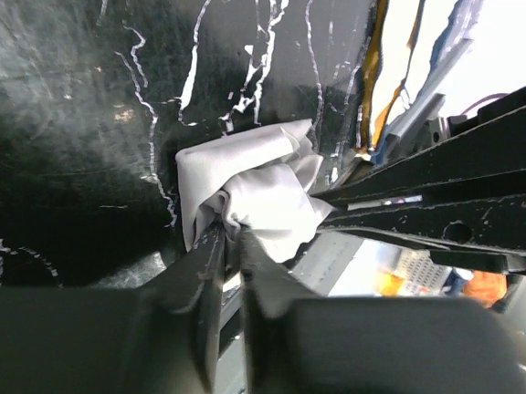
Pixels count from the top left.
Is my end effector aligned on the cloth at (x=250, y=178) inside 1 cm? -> No
